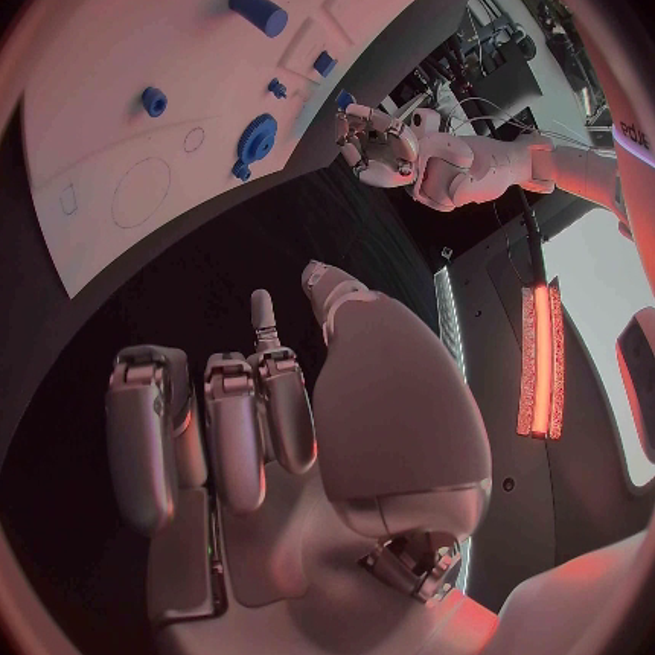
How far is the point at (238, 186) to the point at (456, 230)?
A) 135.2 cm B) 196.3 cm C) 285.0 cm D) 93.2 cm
C)
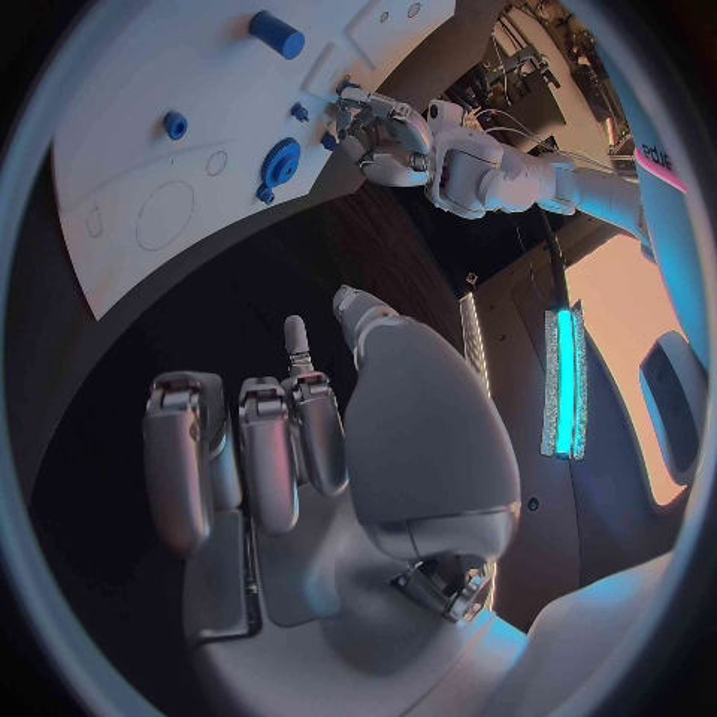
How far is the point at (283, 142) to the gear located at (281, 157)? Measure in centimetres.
1.5 cm
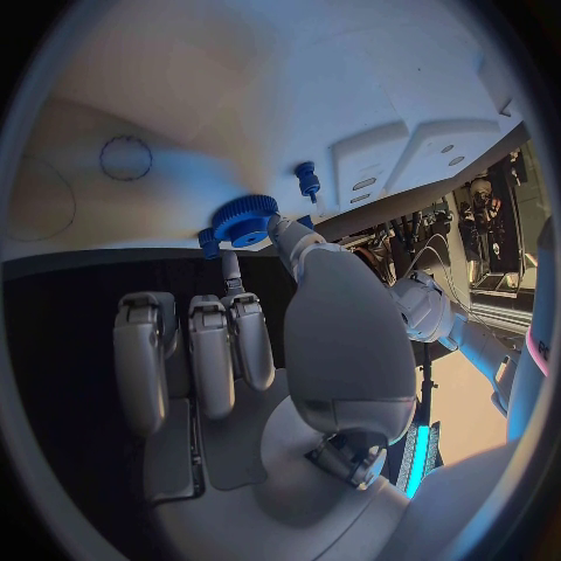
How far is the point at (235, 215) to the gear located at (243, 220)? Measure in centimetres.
1.1 cm
